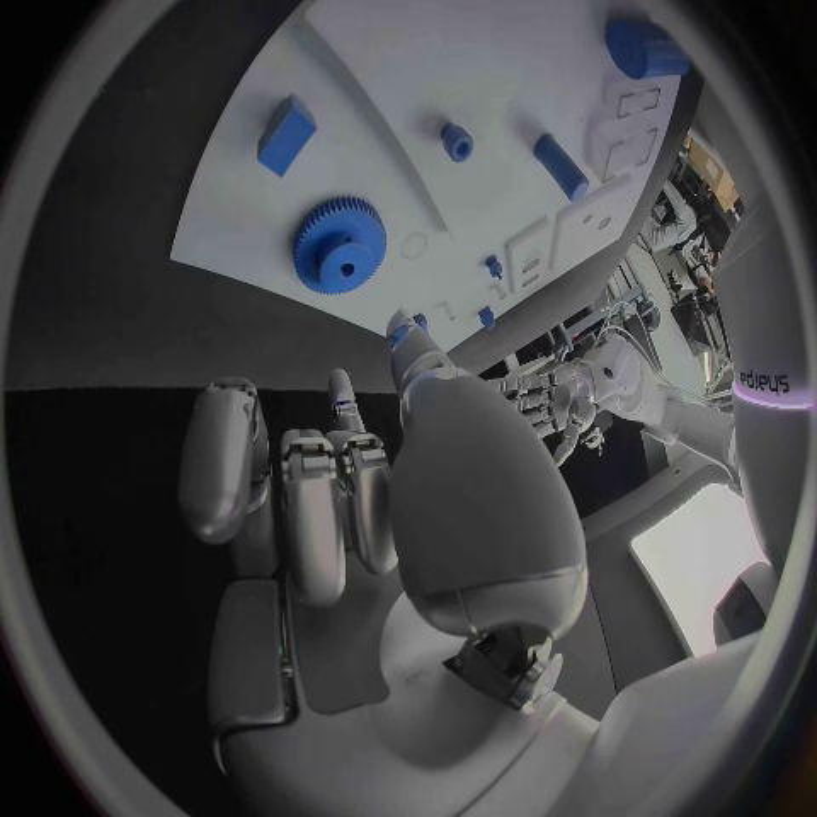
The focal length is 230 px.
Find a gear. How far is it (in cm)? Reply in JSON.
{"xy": [341, 242], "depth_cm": 11.2}
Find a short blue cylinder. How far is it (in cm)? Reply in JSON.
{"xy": [571, 188], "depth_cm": 8.5}
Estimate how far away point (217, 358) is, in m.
0.164
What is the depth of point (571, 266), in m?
0.277
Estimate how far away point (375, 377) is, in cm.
37.9
